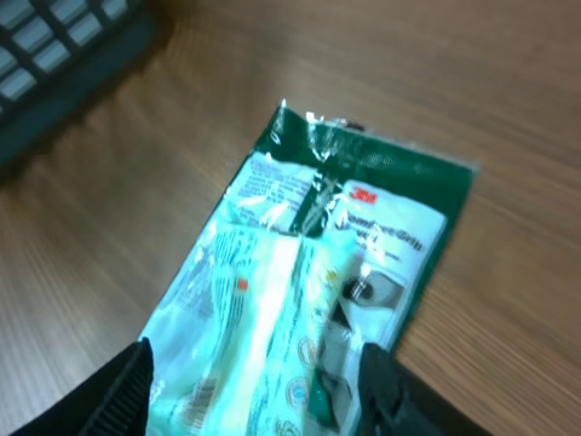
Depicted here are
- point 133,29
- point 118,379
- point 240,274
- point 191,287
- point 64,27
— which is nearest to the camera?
point 118,379

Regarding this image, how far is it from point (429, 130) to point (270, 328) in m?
0.172

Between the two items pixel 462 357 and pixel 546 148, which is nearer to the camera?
pixel 462 357

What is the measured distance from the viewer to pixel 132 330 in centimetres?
23.8

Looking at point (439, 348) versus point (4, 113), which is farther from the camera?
point (4, 113)

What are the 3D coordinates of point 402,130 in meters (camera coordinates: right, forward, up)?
(0.074, 0.271, 0.059)

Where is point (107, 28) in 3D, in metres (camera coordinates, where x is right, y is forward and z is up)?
(-0.159, 0.325, 0.164)

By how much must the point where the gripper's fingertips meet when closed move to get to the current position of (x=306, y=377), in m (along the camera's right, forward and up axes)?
(0.016, 0.078, -0.035)

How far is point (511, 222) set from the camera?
232 millimetres

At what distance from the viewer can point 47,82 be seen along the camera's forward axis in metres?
0.312

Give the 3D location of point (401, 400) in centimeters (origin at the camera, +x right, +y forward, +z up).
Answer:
(1.9, 7.0, -3.2)

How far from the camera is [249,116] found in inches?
11.79

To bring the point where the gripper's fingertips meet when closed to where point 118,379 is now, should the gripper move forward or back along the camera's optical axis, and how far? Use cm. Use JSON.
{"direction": "back", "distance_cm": 2.5}

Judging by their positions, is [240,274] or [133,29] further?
[133,29]

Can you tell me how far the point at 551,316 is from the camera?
20.7 centimetres

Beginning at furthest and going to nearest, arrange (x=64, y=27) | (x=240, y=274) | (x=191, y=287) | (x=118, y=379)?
(x=64, y=27) → (x=191, y=287) → (x=240, y=274) → (x=118, y=379)

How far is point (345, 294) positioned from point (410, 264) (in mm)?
39

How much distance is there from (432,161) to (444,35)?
118 mm

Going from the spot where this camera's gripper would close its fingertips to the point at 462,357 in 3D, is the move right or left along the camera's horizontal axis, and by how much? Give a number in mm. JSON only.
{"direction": "right", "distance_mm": 95}

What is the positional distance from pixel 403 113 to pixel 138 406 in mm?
251

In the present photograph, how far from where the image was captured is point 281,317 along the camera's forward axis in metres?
0.182

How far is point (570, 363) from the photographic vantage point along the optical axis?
0.646 feet

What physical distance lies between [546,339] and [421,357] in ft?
0.195

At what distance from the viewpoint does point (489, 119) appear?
26.4 cm

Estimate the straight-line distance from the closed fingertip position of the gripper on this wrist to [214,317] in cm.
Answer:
10.6

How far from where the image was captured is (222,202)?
254 mm

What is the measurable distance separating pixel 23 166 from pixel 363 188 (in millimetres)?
287
